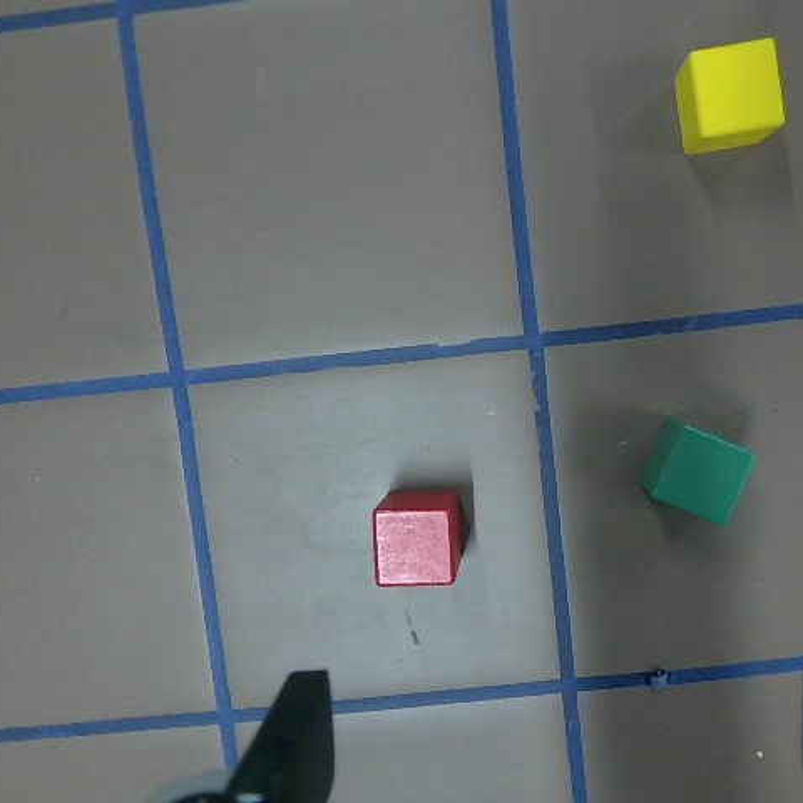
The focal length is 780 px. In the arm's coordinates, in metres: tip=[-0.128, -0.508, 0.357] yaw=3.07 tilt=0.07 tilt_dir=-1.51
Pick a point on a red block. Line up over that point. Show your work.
Red block: at (420, 534)
Going straight down, the gripper lands at: (529, 469)
Error right in the image ≈ -0.068 m
Error up in the image ≈ -0.033 m
Image right, in the arm's axes = (cos(yaw), sin(yaw)) = (cos(3.07), sin(3.07)) = (-0.997, 0.072)
Image up, in the arm's axes = (-sin(yaw), cos(yaw)) = (-0.072, -0.997)
Move = error right * image right + error up * image up = -0.068 * (-0.997, 0.072) + (-0.033) * (-0.072, -0.997) = (0.070, 0.028) m
Goal = tip + move = (-0.128, -0.508) + (0.070, 0.028) = (-0.058, -0.480) m
Length of the move = sqrt(0.070^2 + 0.028^2) = 0.075 m
Lined up already (within 0.02 m)? 0.075 >= 0.02, so no
